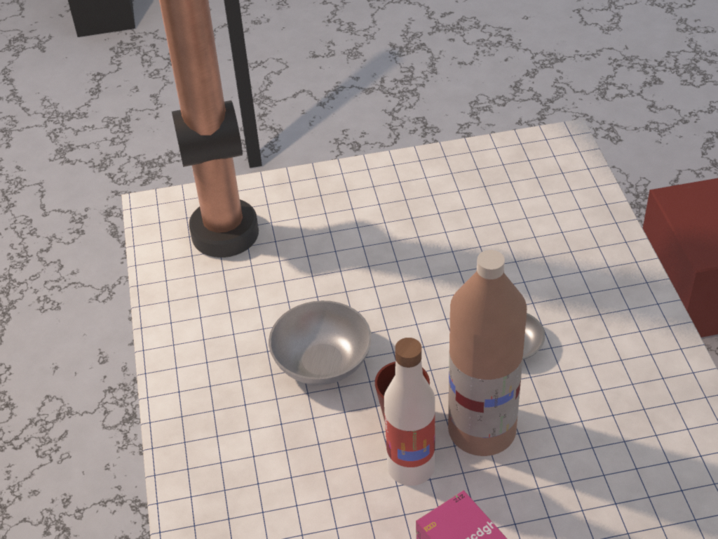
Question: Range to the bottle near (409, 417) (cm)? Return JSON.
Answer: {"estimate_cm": 135}

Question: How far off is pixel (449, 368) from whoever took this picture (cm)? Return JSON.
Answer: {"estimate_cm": 141}

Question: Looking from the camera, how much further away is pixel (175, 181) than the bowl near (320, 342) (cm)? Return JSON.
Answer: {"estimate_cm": 159}

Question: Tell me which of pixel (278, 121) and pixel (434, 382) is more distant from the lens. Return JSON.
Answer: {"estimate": "pixel (278, 121)"}

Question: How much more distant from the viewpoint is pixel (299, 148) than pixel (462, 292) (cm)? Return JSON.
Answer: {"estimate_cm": 196}

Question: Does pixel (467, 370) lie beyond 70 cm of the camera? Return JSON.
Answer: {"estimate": true}

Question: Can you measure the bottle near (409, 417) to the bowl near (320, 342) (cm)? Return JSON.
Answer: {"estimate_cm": 30}

